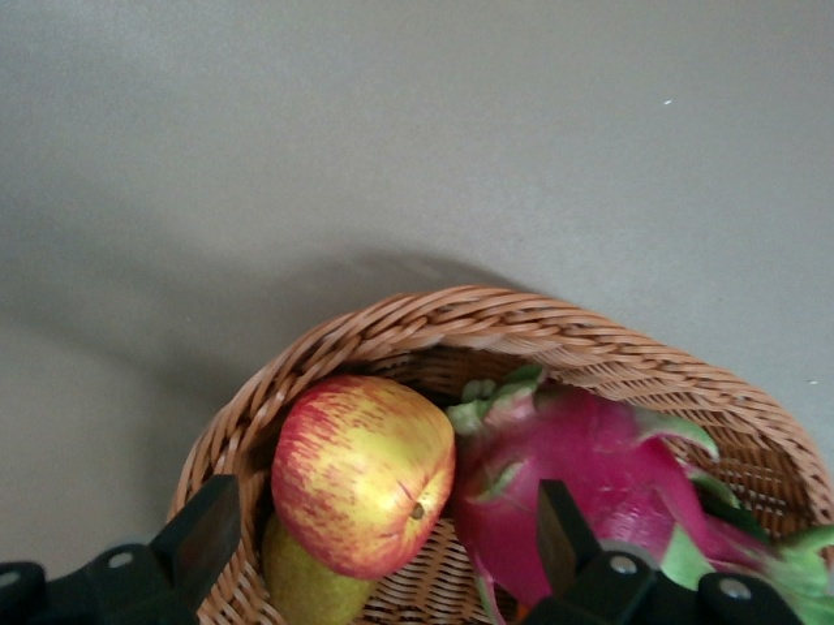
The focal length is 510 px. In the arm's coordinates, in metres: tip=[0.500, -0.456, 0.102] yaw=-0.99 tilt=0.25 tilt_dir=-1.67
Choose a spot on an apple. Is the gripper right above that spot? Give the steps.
Apple: at (364, 475)
Where the gripper would land: (385, 493)
Offset right in the image ≈ -0.008 m
Offset up in the image ≈ 0.006 m
Image right, in the arm's axes = (cos(yaw), sin(yaw)) = (cos(-0.99), sin(-0.99)) = (0.549, -0.836)
Image up, in the arm's axes = (-sin(yaw), cos(yaw)) = (0.836, 0.549)
Move = offset right * image right + offset up * image up = -0.008 * (0.549, -0.836) + 0.006 * (0.836, 0.549) = (0.001, 0.010) m
Target = tip + move = (0.500, -0.456) + (0.001, 0.010) = (0.501, -0.446) m
Distance to move = sqrt(0.001^2 + 0.010^2) = 0.010 m
Lined up (within 0.02 m)? 0.010 < 0.02, so yes
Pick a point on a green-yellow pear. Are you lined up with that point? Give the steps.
Green-yellow pear: at (306, 594)
Where the gripper would land: (385, 493)
Offset right in the image ≈ -0.033 m
Offset up in the image ≈ -0.070 m
Image right, in the arm's axes = (cos(yaw), sin(yaw)) = (cos(-0.99), sin(-0.99)) = (0.549, -0.836)
Image up, in the arm's axes = (-sin(yaw), cos(yaw)) = (0.836, 0.549)
Move = offset right * image right + offset up * image up = -0.033 * (0.549, -0.836) + (-0.070) * (0.836, 0.549) = (-0.077, -0.011) m
Target = tip + move = (0.500, -0.456) + (-0.077, -0.011) = (0.423, -0.467) m
Distance to move = sqrt((-0.077)^2 + (-0.011)^2) = 0.078 m
Lined up (within 0.02 m)? 0.078 >= 0.02, so no
